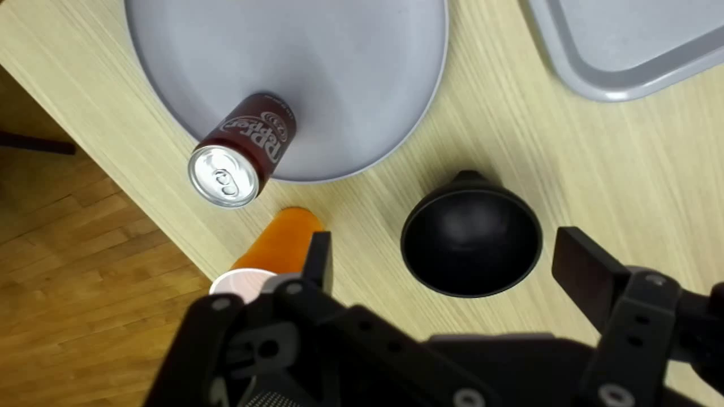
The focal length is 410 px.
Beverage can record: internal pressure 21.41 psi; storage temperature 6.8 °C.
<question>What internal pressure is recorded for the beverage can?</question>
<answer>21.41 psi</answer>
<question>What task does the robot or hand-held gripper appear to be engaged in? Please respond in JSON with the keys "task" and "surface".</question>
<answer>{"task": "tabletop object manipulation", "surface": "light wooden table"}</answer>
<question>Please compare the black footed bowl near 469,243 and point 268,66 and say which is nearer to the camera.</question>
<answer>Out of the black footed bowl near 469,243 and point 268,66, closest to the camera is point 268,66.</answer>
<question>Is point 78,243 or point 337,52 the nearer one?</question>
<answer>Of point 78,243 and point 337,52, the one in front from the camera's view is point 337,52.</answer>
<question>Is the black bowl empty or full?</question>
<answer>It appears empty.</answer>
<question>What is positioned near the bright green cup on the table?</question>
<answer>The cup on the table is orange rather than bright green, and part of the gripper appears near it.</answer>
